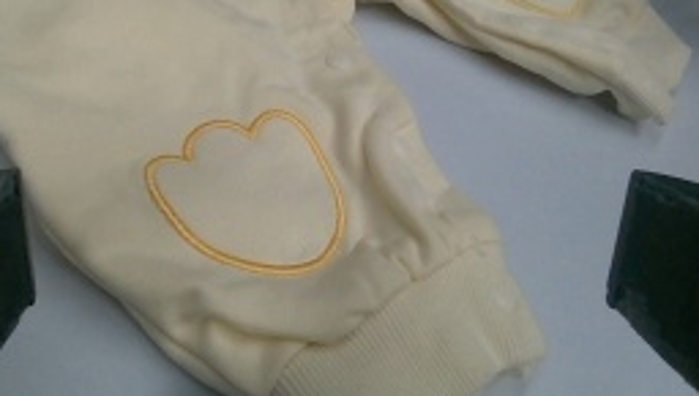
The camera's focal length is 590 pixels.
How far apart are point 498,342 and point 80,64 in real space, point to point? 15.2 centimeters
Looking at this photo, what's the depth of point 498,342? 18.4 centimeters
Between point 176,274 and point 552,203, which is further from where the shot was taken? Point 552,203
